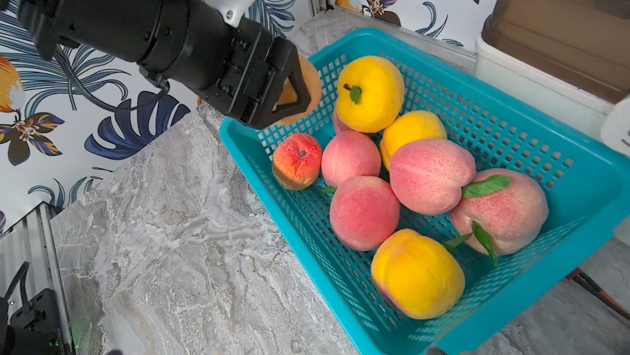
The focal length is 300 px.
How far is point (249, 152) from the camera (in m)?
0.416
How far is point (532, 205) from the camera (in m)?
0.267
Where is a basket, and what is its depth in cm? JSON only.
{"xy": [591, 182], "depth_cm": 25.8}
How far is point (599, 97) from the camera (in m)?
0.241
